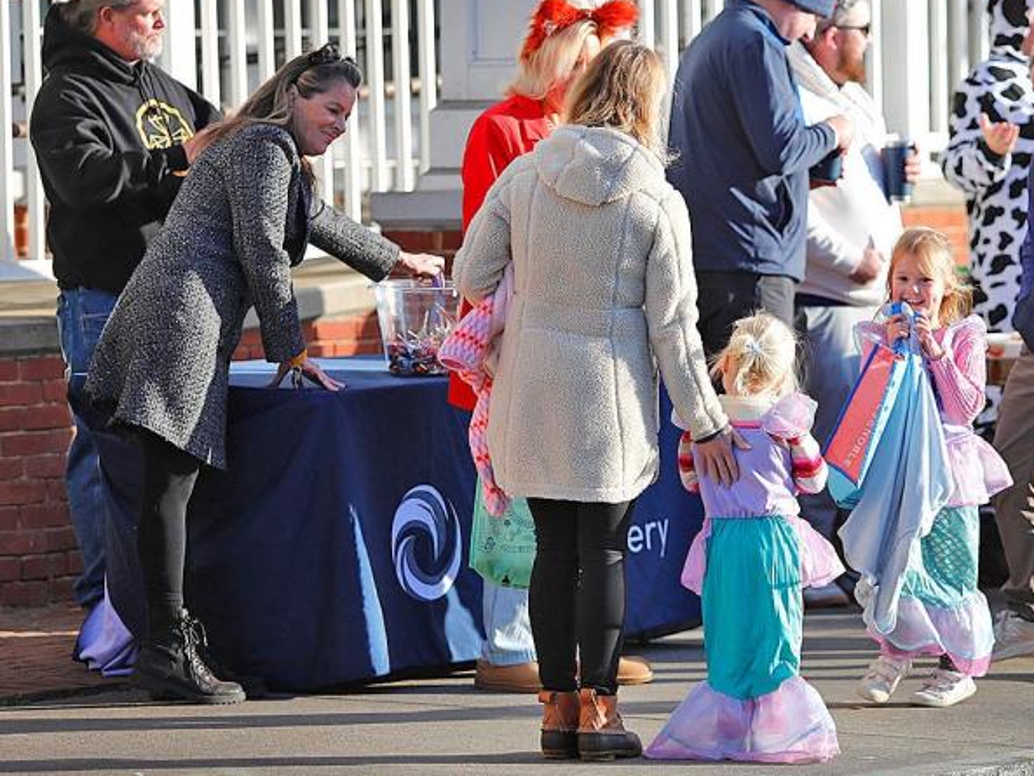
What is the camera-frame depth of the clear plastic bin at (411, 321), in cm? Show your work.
Edges: (417, 279), (416, 375)
Physical size parallel to the image plane: about 28.3 cm
Apparent size = sqrt((417 - 416)^2 + (375 - 279)^2) = 96 px
Focal length: about 5810 px
Distance from the camera = focal length * physical size / apparent size = 5810 * 28.3 / 96 = 1712.7 cm
